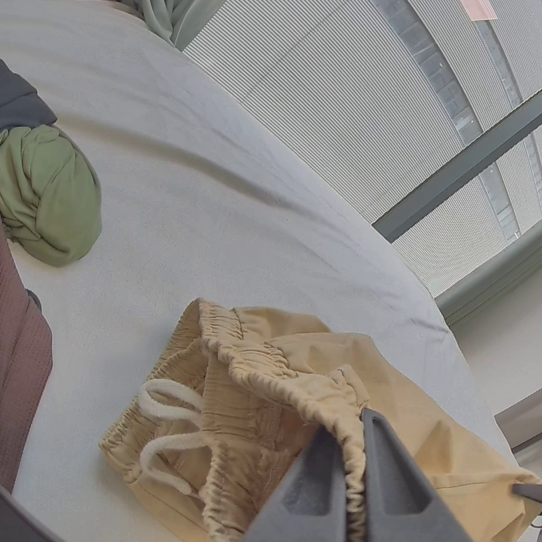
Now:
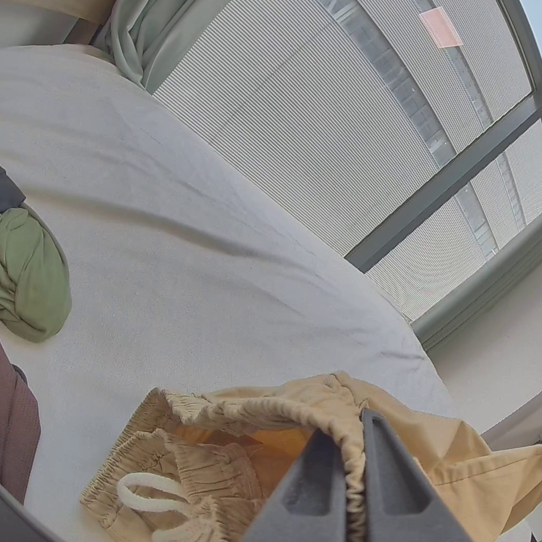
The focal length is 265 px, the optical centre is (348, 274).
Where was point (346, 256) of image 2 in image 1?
[373, 224]
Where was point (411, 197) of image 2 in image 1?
[438, 171]
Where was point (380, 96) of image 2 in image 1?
[411, 67]
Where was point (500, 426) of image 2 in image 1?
[513, 408]
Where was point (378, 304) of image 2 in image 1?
[401, 276]
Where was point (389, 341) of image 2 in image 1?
[417, 309]
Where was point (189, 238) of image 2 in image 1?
[225, 182]
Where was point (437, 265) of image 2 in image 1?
[460, 244]
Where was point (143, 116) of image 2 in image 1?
[173, 71]
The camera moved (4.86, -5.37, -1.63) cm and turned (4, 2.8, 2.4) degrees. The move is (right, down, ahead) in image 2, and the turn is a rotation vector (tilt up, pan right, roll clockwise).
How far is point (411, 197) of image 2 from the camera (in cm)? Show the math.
In image 1: (438, 171)
Lens distortion: too large to triangulate
Depth by eye ≈ 146.6 cm
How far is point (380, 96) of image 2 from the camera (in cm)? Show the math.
In image 1: (411, 67)
Lens distortion: too large to triangulate
Depth by eye ≈ 108.1 cm
